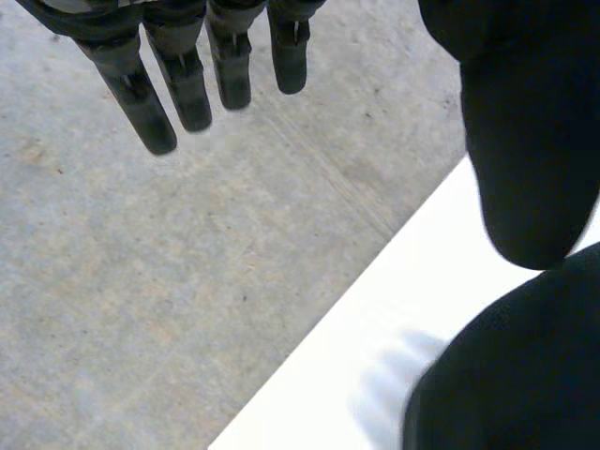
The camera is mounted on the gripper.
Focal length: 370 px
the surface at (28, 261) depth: 0.435 metres
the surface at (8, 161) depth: 0.428 metres
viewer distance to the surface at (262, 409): 0.450 metres
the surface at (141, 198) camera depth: 0.462 metres
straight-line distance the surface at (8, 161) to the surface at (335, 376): 0.448 metres
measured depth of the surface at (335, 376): 0.388 metres
